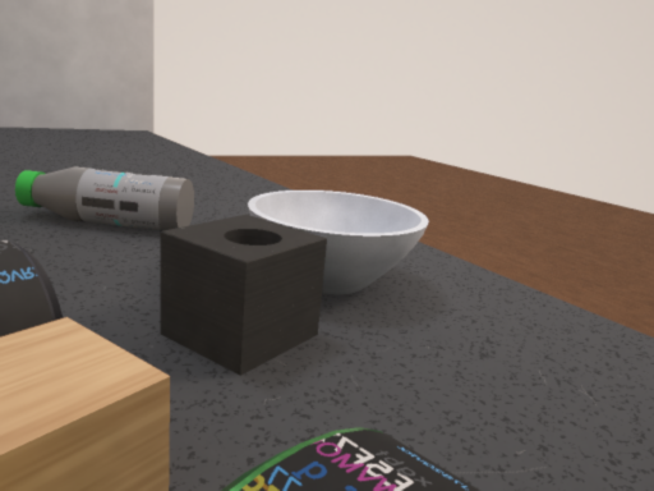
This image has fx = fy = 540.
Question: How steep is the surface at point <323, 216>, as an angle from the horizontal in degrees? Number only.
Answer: 58

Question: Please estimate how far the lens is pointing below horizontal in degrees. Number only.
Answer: 17

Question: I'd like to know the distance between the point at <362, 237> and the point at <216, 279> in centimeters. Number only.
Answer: 9.5

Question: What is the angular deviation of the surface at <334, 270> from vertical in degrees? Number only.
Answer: 38

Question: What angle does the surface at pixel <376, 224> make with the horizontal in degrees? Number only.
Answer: 58

